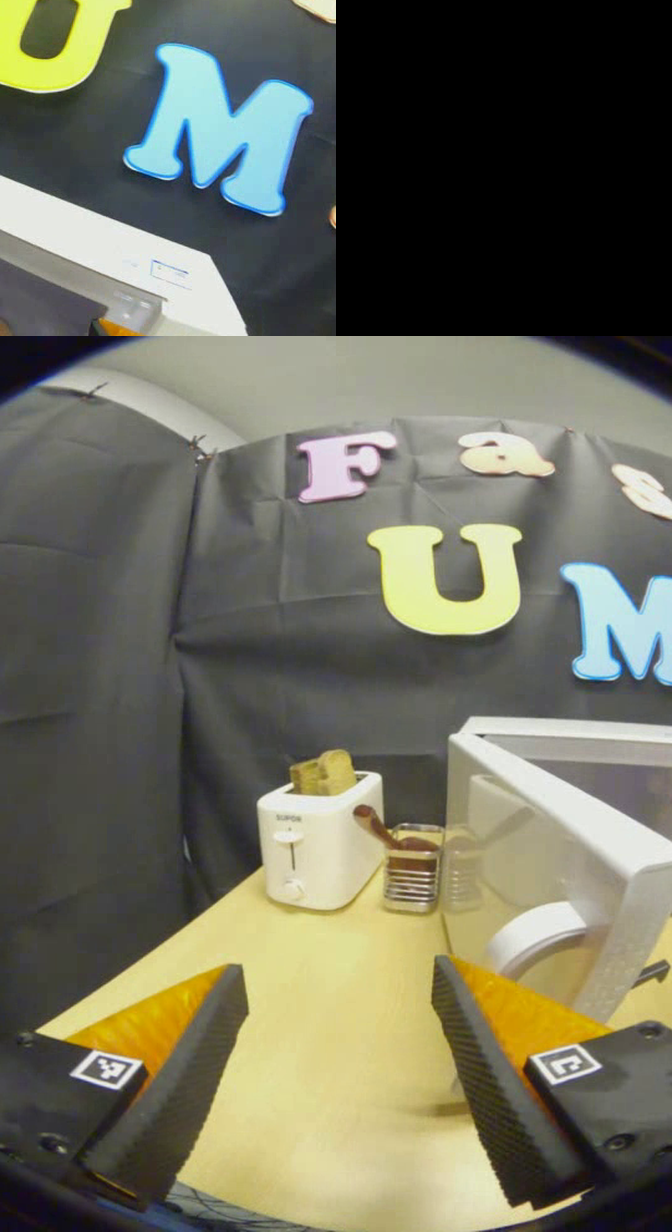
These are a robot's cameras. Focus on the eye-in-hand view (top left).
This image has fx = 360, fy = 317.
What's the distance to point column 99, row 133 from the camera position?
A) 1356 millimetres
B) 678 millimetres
B)
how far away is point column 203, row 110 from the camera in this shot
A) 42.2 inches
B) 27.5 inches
B)
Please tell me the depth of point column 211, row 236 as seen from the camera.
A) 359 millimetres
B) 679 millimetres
B)
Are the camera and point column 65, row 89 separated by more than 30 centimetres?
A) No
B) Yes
B)
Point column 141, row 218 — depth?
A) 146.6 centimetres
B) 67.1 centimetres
B)
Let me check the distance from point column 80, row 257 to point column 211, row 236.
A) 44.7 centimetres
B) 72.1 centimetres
A)
